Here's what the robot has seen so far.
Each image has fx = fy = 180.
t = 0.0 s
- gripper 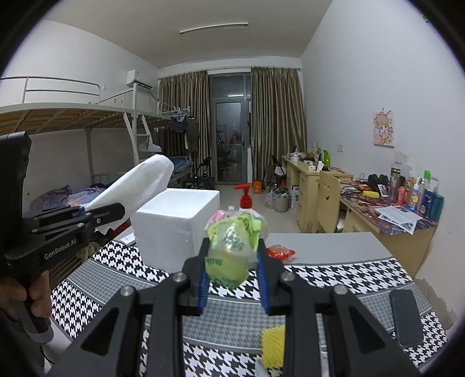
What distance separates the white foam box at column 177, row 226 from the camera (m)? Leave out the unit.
0.33
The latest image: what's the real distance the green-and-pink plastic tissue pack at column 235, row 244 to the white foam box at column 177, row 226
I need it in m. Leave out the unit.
0.26
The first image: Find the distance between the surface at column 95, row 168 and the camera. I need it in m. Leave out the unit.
2.11
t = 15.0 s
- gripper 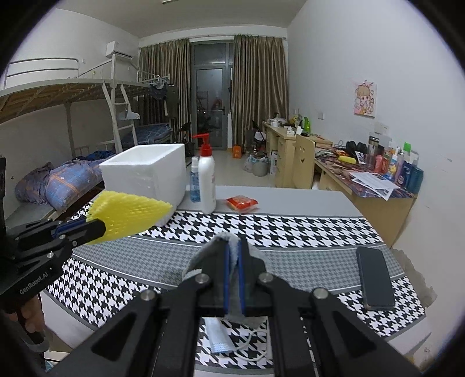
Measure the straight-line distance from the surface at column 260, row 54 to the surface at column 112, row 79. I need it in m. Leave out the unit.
2.98
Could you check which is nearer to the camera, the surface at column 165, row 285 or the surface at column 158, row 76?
surface at column 165, row 285
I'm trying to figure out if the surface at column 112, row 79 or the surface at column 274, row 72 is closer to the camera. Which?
surface at column 112, row 79
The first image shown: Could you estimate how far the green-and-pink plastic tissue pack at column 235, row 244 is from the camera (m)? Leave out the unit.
0.10
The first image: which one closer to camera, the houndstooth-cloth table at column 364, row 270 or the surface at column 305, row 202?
houndstooth-cloth table at column 364, row 270
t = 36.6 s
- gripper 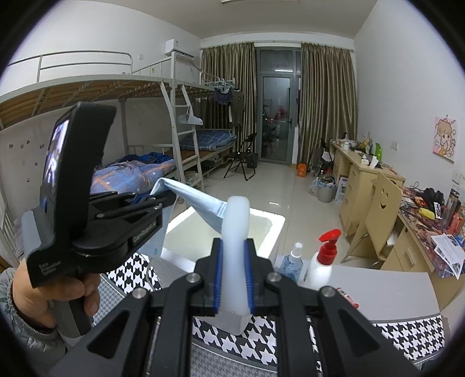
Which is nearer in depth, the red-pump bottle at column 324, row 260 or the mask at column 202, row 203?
mask
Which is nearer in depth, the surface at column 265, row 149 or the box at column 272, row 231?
box at column 272, row 231
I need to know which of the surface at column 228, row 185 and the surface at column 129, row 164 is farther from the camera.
surface at column 228, row 185
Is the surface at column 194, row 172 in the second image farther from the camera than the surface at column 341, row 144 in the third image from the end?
no
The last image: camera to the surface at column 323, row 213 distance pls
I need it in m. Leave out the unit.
2.01
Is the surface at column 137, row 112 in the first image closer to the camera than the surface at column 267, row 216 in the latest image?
no
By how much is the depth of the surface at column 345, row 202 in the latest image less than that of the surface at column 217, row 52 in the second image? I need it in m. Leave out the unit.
1.21
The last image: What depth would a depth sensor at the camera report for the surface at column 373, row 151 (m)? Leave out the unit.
1.95
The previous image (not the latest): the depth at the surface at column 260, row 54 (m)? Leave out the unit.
2.82
